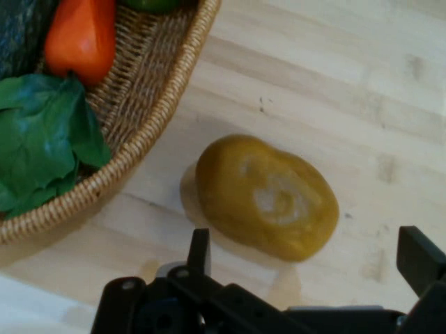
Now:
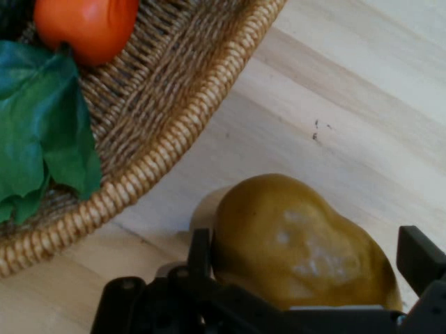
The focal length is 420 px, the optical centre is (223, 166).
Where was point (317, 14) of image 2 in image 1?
[247, 23]
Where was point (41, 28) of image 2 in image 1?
[51, 62]
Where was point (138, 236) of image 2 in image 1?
[146, 201]
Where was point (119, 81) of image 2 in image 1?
[111, 93]
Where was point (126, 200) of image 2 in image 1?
[137, 152]
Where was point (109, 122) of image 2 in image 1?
[109, 124]
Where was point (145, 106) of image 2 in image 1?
[134, 107]
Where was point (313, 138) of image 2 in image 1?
[261, 111]
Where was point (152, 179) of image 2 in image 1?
[151, 137]
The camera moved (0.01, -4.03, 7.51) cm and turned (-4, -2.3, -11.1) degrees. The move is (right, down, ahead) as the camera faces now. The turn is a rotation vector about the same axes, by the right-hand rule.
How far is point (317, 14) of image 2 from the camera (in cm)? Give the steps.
Same point in image 1: (247, 23)
Lens distortion: small
Without the rotation = (247, 23) rotated by (4, 2.3, 11.1) degrees = (296, -2)
Disparity in x = 296 - 317 = -21 px
Pixels from centre = 296 - 223 = 73 px
Depth = (focal length * move right - pixels from centre * move ahead) / disparity = (420 * 0.01 - 73 * 7.51) / (-21) = (4.2 - 548.23) / (-21) = -544.03 / (-21) = 25.9 cm
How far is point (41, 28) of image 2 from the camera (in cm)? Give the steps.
Same point in image 1: (51, 62)
Lens distortion: small
Without the rotation = (51, 62) rotated by (4, 2.3, 11.1) degrees = (93, 2)
Disparity in x = 93 - 41 = 52 px
Pixels from centre = 93 - 223 = -130 px
Depth = (focal length * move right - pixels from centre * move ahead) / disparity = (420 * 0.01 - (-130) * 7.51) / 52 = (4.2 - (-976.3)) / 52 = 980.5 / 52 = 18.9 cm
